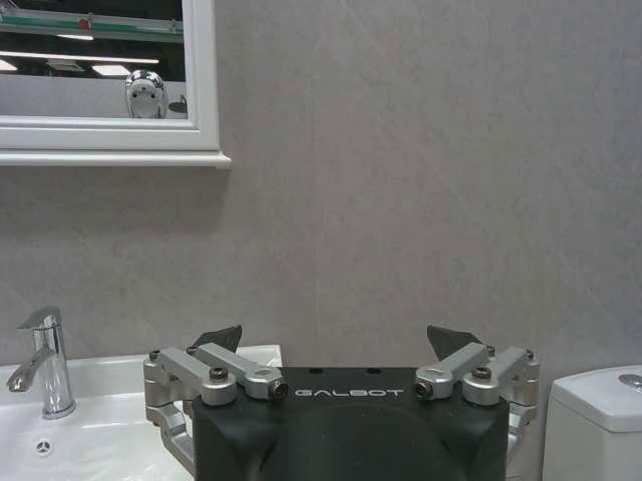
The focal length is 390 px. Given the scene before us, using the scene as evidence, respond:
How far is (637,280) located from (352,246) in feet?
2.458

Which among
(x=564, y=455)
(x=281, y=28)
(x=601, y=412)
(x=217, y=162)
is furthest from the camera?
(x=564, y=455)

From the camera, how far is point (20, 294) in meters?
0.718

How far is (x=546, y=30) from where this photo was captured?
0.851 metres

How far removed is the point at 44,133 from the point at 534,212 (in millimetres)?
972

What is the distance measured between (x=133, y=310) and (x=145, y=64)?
44.9 centimetres

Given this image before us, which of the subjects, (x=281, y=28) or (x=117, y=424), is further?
(x=281, y=28)

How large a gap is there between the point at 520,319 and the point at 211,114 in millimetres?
818

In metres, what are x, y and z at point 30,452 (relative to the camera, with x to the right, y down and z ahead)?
(-0.463, 0.340, 0.636)

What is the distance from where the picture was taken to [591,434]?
2.750 feet

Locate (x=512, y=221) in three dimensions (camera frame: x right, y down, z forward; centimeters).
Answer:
(45.0, -5.1, 89.3)

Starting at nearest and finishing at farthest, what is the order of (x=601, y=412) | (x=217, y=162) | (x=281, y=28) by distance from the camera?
1. (x=217, y=162)
2. (x=281, y=28)
3. (x=601, y=412)

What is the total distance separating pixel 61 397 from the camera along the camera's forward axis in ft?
2.237

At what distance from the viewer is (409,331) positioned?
2.905 feet

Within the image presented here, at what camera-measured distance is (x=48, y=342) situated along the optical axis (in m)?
0.654

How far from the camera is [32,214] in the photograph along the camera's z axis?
0.705m

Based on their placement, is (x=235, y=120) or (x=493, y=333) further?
(x=493, y=333)

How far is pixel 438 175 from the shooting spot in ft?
2.777

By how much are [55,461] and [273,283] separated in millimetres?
470

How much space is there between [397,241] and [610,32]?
2.235 feet

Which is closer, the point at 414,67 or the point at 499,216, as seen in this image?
the point at 414,67

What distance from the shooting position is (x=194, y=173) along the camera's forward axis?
75.0 cm

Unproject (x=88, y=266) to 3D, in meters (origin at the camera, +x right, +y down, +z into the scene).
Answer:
(-0.426, 0.041, 0.735)
